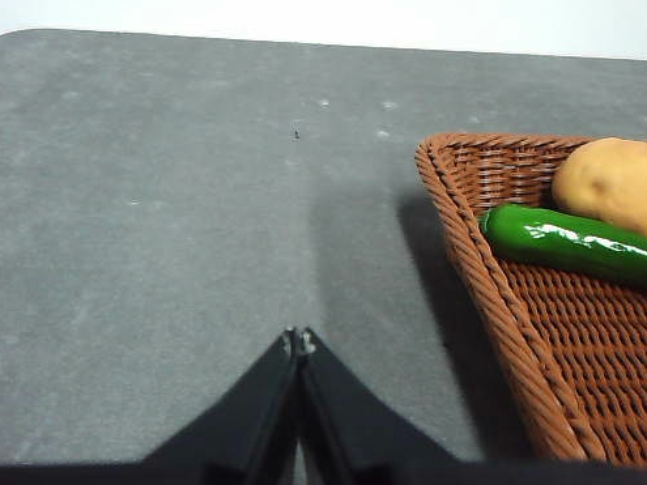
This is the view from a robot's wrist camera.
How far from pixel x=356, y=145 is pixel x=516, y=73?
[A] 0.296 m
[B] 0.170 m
[A] 0.296 m

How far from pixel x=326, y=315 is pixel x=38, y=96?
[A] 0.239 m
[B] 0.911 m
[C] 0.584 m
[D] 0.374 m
[D] 0.374 m

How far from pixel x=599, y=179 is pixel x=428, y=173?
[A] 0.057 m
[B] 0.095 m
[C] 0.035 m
[B] 0.095 m

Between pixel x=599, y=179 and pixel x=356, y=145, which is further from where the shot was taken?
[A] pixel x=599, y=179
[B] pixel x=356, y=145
[B] pixel x=356, y=145

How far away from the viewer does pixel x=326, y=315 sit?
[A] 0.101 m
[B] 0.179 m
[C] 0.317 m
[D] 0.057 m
[C] 0.317 m

